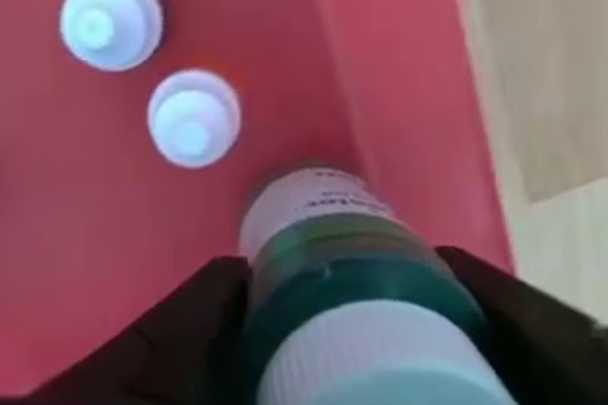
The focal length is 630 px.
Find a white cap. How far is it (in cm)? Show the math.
Pixel: (113, 8)
Endpoints: (60, 21), (161, 21)
Size in the image = 161 - 60 = 101 px
Real size ≈ 1.8 cm
Distance from the camera = focal length · real size / size in the image = 630 · 1.8 / 101 = 11.2 cm
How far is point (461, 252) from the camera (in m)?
0.101
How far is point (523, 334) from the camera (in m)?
0.074
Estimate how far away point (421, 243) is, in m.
0.092
